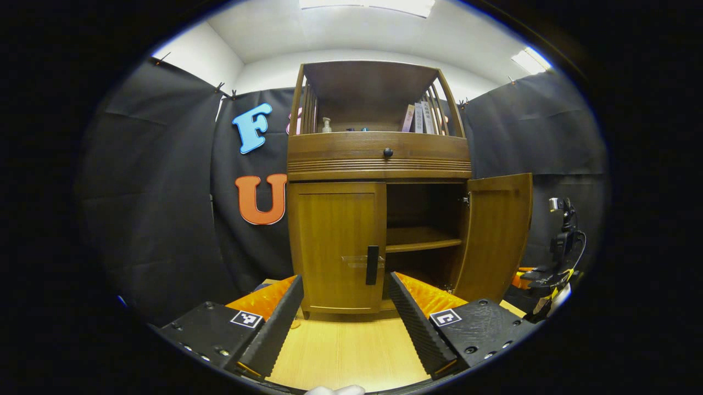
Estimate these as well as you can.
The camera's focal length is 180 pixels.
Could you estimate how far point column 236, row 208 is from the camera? 0.832 metres
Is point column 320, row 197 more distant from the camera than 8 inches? yes
